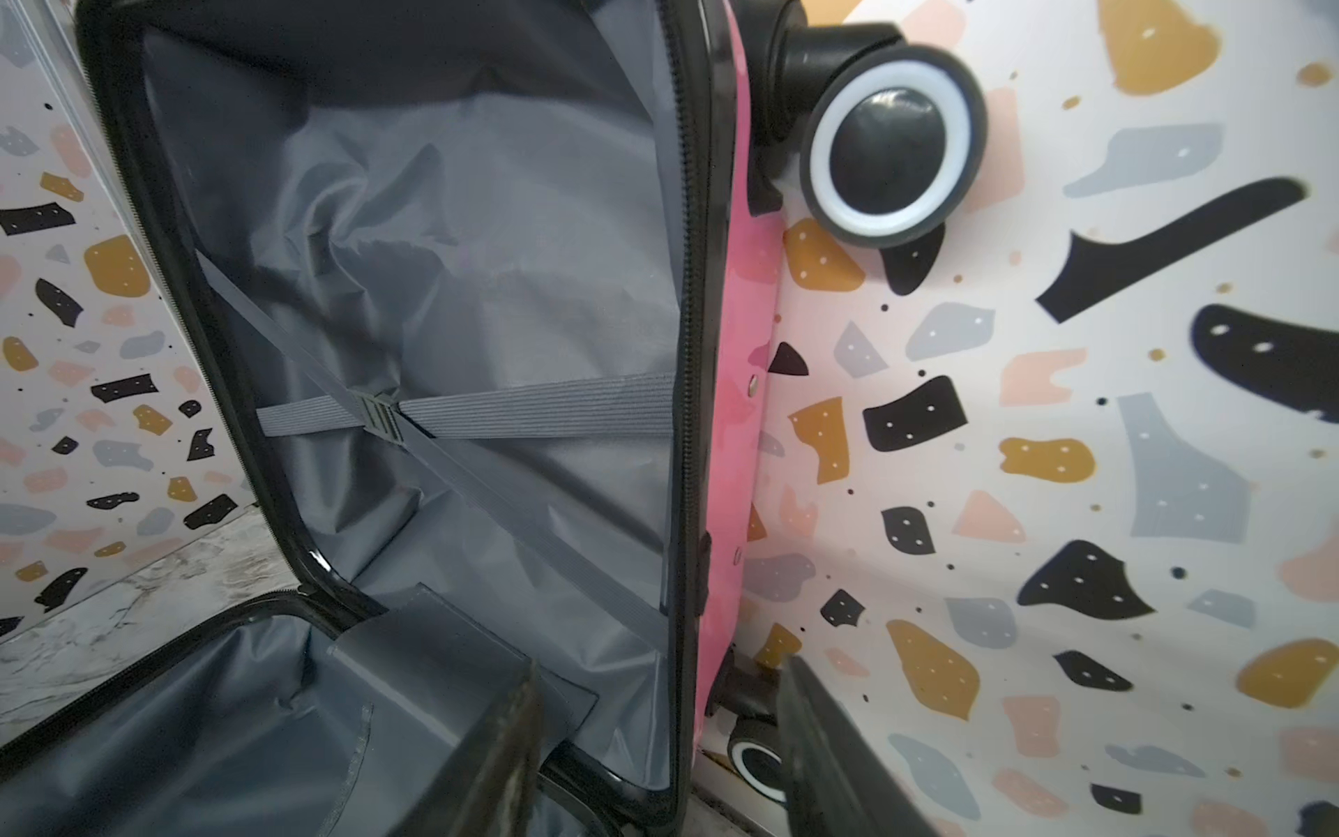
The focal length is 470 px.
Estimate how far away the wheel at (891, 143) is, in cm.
14.7
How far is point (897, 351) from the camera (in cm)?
21.7
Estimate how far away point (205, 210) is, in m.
0.31
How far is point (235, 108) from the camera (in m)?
0.30
